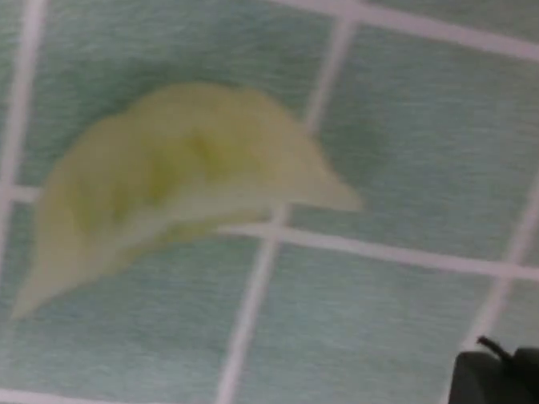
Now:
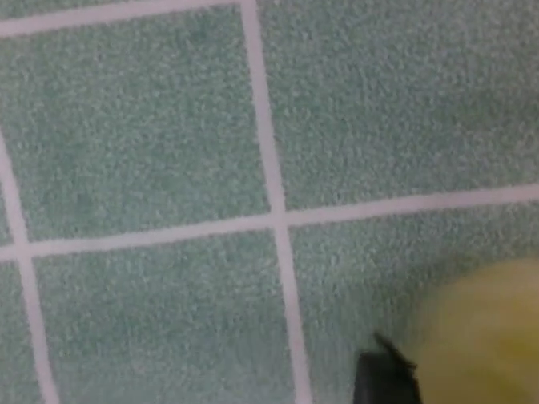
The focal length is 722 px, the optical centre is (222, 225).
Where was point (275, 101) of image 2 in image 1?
out of view
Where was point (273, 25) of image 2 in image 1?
out of view
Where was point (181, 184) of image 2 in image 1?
out of view
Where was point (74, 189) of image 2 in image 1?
out of view
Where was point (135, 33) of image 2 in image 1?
out of view
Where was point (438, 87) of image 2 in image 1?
out of view
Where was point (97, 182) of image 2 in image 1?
out of view
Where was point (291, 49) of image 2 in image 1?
out of view
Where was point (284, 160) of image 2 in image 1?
out of view
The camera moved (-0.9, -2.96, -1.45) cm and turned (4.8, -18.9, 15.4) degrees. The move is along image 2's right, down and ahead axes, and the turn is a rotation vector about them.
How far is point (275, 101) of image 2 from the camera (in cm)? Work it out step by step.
Match in image 1: out of view, so can't triangulate
Estimated depth: about 12.7 cm
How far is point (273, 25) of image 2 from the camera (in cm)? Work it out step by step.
Match in image 1: out of view, so can't triangulate
Estimated depth: about 12.4 cm
